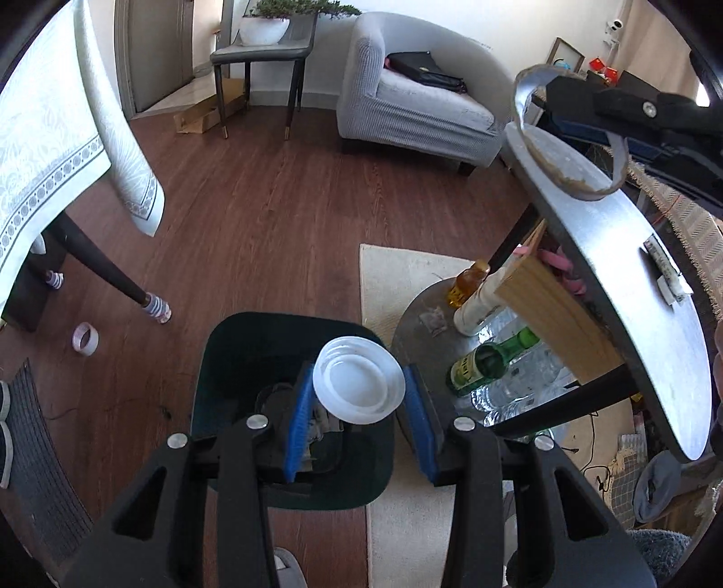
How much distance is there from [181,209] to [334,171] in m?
0.574

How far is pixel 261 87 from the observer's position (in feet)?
3.805

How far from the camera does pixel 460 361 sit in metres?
0.440

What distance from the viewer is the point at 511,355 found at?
35.4cm

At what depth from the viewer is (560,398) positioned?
0.654 feet

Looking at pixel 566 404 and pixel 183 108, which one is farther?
pixel 183 108

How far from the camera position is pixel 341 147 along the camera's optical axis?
1086mm

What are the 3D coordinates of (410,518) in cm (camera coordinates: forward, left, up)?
(43.9, -10.6, -45.3)

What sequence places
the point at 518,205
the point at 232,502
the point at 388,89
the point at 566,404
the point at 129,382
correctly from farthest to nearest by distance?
the point at 518,205 > the point at 388,89 > the point at 129,382 > the point at 566,404 > the point at 232,502

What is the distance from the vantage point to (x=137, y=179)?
263mm

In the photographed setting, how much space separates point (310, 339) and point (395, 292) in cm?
38.8

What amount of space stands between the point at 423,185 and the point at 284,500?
3.616 ft

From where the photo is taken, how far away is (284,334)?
0.367 metres

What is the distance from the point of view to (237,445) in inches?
2.48

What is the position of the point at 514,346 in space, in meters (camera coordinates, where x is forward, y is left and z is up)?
(0.337, -0.214, -0.064)

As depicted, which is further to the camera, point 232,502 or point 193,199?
point 193,199

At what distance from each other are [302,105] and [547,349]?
1638 mm

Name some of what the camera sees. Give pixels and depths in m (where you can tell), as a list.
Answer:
- smaller tape roll (86, 338)
- table leg (104, 267)
- open dark green bin (226, 362): 0.347 m
- low round shelf (420, 308): 0.551 m
- wooden floor (271, 204): 0.822 m
- amber bottle (468, 283): 0.510 m
